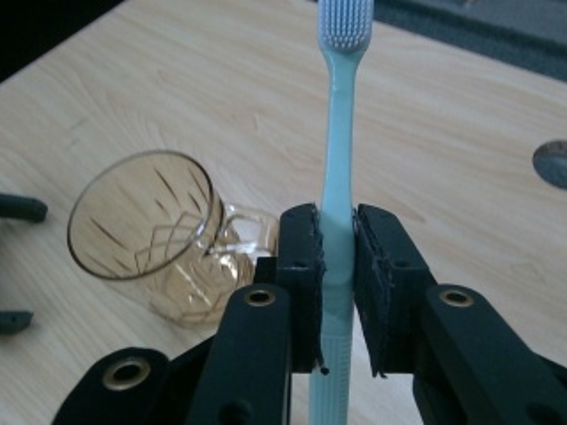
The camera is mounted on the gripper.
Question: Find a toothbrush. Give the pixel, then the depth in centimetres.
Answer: x=339, y=169, 10 cm

